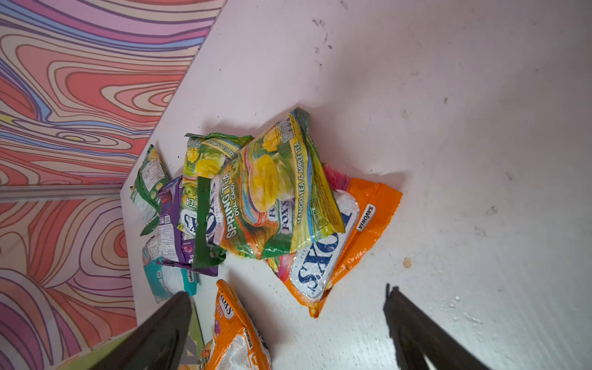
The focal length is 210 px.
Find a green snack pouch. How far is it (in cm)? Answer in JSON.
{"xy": [274, 210], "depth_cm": 17.8}
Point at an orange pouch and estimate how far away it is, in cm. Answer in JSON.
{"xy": [309, 270], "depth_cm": 18.7}
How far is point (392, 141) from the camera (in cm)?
17.1
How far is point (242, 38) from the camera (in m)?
0.292
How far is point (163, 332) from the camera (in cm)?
7.5
